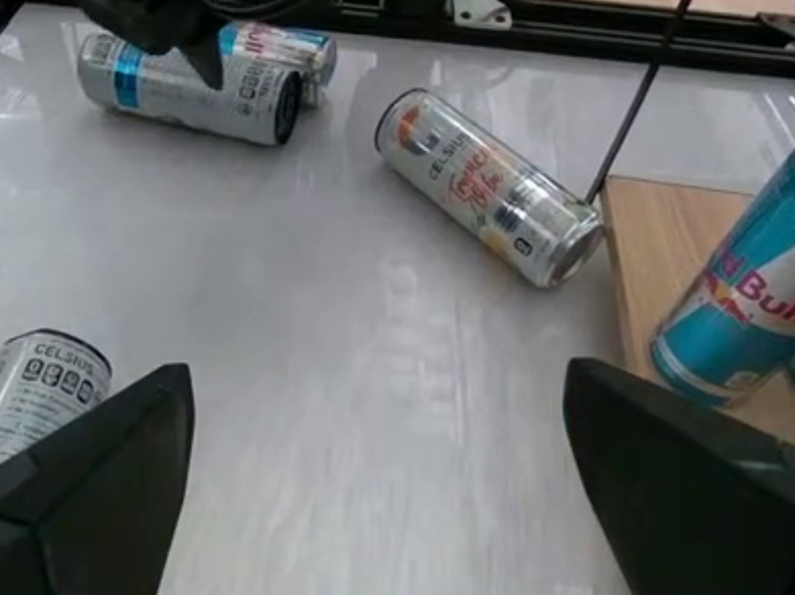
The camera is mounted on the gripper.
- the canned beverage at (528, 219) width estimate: 53 mm
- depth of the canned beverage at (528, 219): 388 mm
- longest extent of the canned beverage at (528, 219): 160 mm
